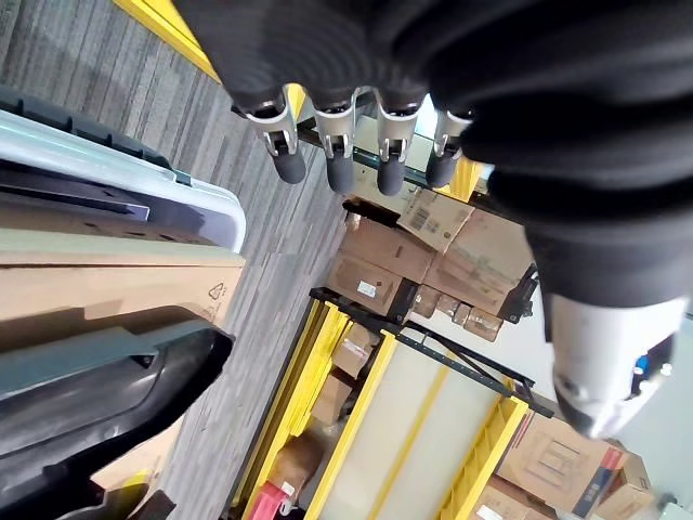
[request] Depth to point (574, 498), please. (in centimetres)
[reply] Approximately 157.6 centimetres.
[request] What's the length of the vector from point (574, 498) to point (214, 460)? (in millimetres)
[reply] Looks like 1733 millimetres.
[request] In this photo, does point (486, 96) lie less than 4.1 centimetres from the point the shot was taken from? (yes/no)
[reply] No
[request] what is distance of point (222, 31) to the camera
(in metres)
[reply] Roughly 0.069 metres from the viewpoint.
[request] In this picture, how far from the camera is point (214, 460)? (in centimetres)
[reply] Maybe 164.5 centimetres.
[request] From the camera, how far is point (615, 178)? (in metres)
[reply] Point (615, 178) sits about 0.071 metres away.
